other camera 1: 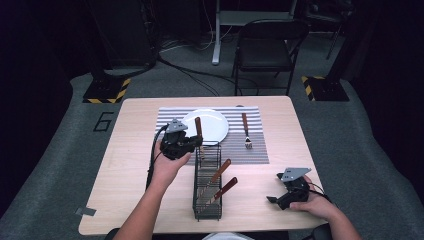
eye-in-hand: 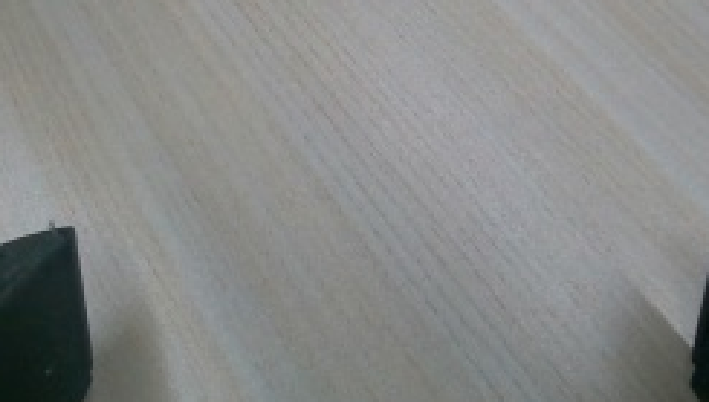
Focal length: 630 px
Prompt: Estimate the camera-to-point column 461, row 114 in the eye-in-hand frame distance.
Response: 5.8 inches

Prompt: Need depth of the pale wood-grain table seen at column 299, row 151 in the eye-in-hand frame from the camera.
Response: 5.6 inches

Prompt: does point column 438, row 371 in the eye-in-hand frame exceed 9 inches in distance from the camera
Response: no

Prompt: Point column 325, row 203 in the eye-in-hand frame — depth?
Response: 5.4 inches

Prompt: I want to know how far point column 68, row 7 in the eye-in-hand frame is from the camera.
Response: 6.4 inches

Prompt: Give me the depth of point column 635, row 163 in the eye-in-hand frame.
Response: 5.6 inches

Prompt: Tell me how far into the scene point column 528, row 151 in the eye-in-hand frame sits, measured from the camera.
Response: 5.6 inches

